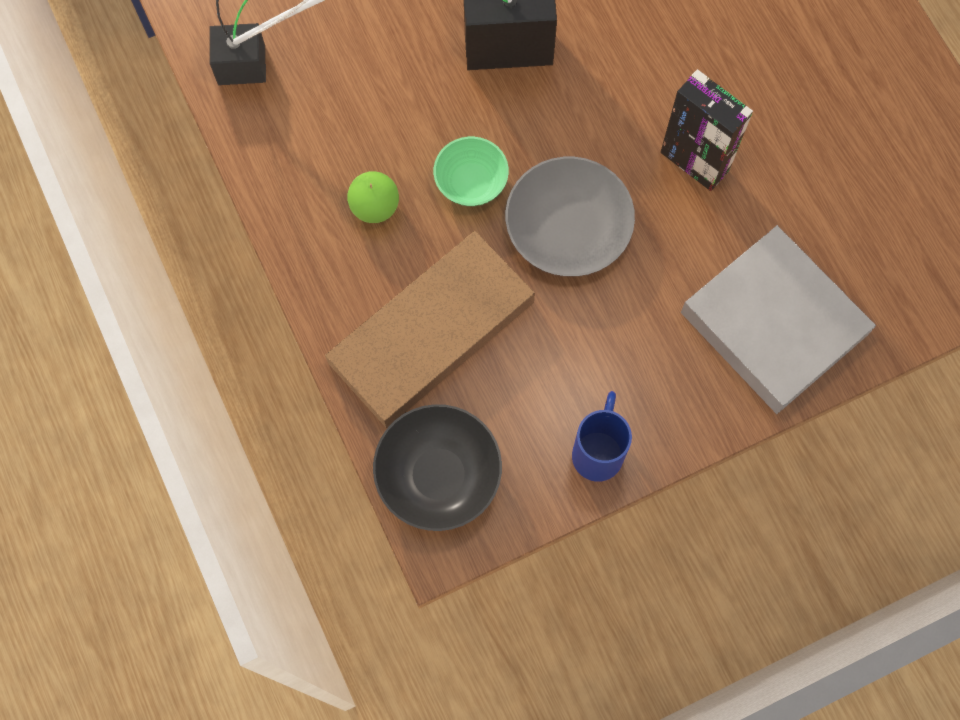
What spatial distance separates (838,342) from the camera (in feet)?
5.721

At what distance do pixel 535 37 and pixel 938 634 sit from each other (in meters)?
1.019

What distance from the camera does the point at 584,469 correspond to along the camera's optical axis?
170.0cm

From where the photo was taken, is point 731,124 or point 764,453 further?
point 764,453

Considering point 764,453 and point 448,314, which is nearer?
point 448,314

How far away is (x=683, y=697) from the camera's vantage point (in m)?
2.452

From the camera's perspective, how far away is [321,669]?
6.876ft

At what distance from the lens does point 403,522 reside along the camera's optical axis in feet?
5.655

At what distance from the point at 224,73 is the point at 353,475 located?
3.075 ft

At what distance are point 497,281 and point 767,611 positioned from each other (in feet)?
3.420

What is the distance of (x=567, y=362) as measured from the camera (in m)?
1.783

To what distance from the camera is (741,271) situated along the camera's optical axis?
1.773 m

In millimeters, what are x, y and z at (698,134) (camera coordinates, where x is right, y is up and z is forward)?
(280, 289, 1749)

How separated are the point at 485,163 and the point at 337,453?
0.897 metres

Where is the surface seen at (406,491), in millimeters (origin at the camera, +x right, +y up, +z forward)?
(-93, -166, 1728)

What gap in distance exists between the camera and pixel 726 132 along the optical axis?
169.3cm

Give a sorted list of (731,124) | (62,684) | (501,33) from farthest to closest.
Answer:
1. (62,684)
2. (501,33)
3. (731,124)
